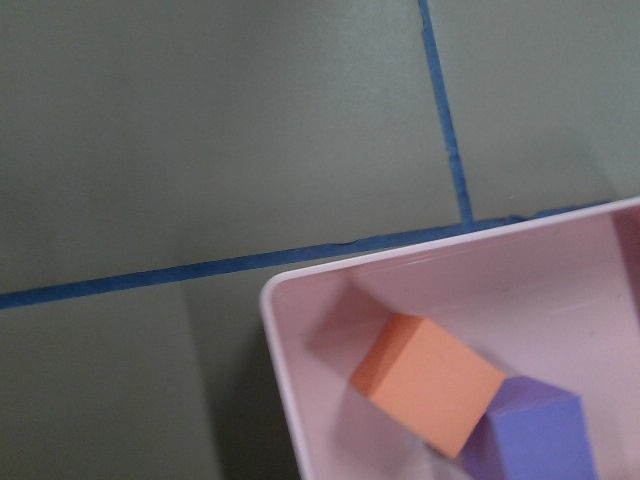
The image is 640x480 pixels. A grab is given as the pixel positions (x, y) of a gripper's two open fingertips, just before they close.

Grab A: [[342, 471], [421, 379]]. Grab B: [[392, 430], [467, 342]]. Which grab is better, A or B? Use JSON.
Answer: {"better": "B", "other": "finger_hits_object"}

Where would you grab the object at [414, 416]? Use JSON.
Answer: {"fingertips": [[398, 440], [438, 316]]}

